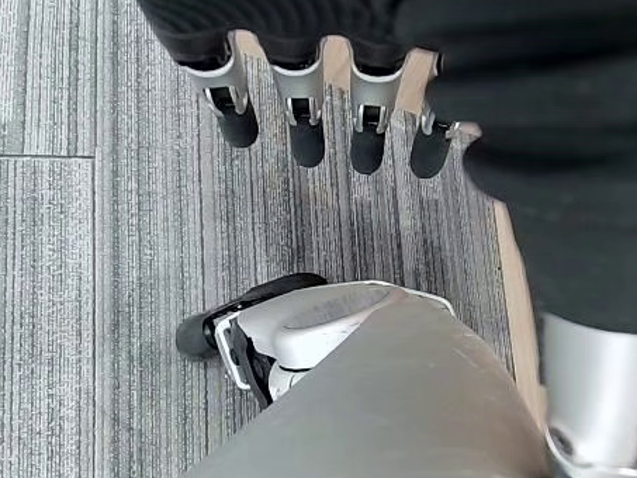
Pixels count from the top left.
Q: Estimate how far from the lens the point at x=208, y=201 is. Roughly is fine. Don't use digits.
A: Fifty-five centimetres
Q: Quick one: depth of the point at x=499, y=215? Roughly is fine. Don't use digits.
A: Sixty-one centimetres
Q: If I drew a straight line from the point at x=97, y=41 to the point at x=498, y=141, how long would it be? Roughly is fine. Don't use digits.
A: Sixty-two centimetres
